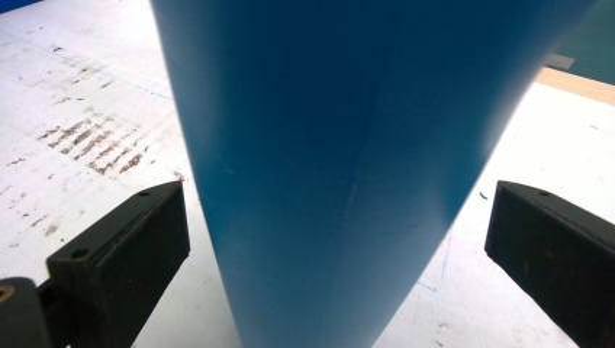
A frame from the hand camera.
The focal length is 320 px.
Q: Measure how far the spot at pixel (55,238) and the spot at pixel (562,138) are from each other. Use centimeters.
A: 35.1 cm
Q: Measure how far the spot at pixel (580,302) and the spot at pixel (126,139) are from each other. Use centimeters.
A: 23.6 cm
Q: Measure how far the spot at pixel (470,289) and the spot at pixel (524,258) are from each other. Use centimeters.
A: 9.4 cm
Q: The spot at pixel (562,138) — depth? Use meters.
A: 0.251 m
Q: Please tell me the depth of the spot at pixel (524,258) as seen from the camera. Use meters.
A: 0.079 m
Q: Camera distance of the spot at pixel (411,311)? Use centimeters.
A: 15.1 cm
